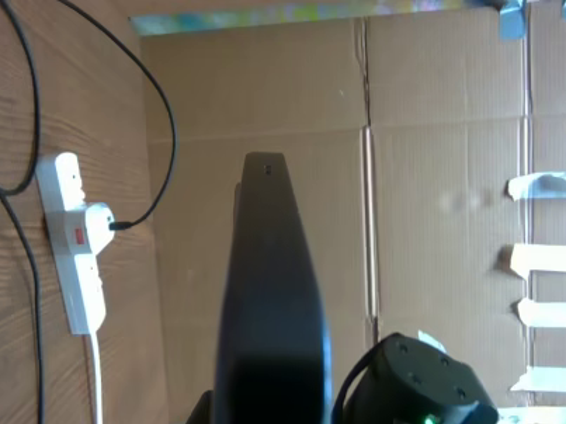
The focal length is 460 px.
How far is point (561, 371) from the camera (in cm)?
91.1
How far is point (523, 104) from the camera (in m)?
0.865
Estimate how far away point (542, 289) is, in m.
0.896
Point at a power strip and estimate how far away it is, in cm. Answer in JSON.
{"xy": [82, 233], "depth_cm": 46.9}
